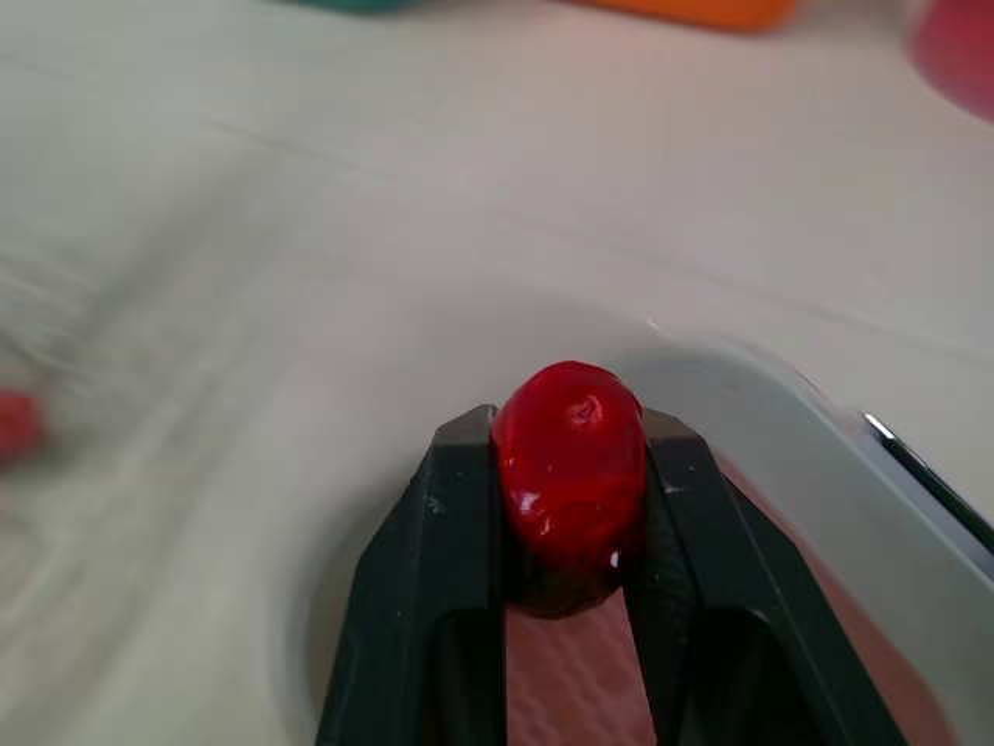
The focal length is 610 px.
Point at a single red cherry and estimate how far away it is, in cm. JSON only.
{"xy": [570, 468], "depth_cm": 6.8}
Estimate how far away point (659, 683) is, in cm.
6.4
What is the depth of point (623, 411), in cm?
7.3
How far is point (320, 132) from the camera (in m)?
0.345
